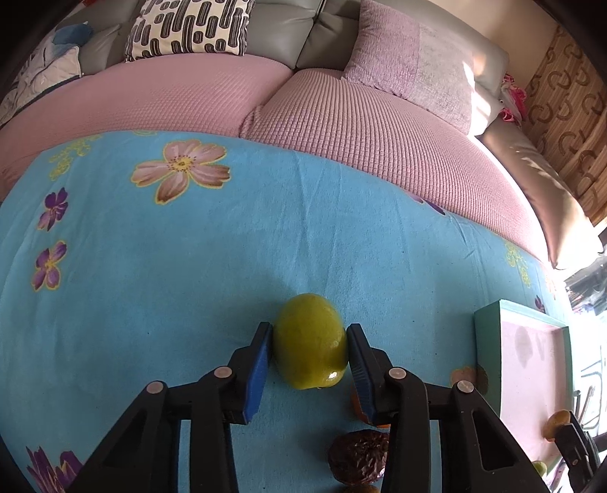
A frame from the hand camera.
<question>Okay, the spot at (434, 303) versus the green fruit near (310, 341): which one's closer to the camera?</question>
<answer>The green fruit near (310, 341).</answer>
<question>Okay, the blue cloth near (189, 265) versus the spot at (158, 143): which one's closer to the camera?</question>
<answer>The blue cloth near (189, 265).</answer>
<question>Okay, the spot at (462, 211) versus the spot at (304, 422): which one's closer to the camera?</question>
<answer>The spot at (304, 422).</answer>
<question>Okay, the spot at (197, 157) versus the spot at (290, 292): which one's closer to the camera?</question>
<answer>The spot at (290, 292).</answer>
